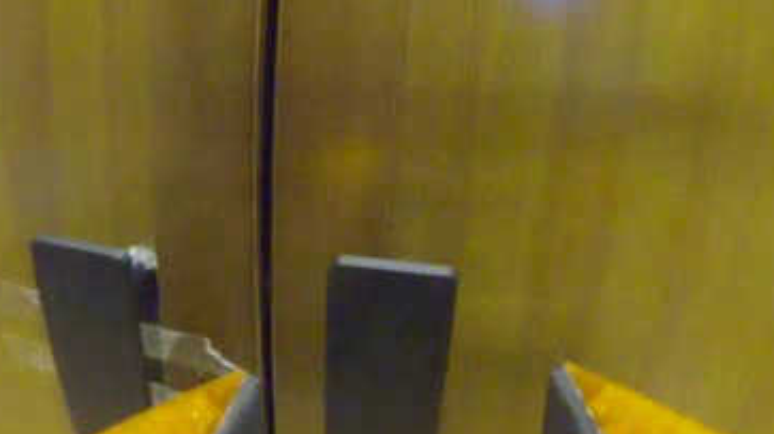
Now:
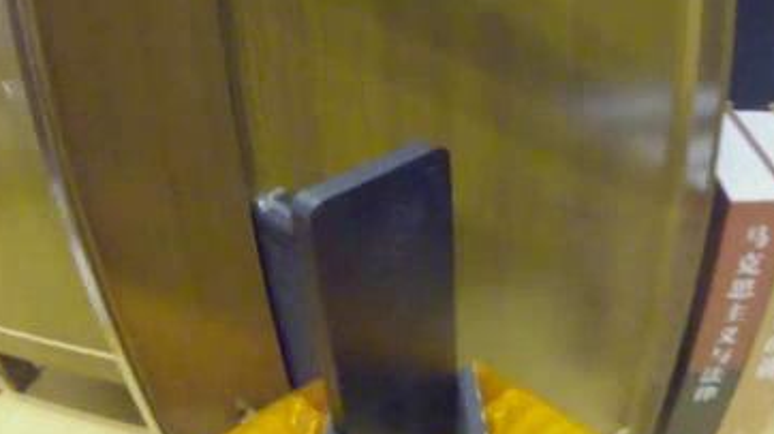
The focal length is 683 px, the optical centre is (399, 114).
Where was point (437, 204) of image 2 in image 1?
moved
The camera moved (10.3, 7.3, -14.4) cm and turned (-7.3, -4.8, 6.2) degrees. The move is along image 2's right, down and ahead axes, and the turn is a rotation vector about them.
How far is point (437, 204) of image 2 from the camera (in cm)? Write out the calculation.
Match in image 1: it moved, so can't triangulate
Estimated depth ≈ 12.5 cm
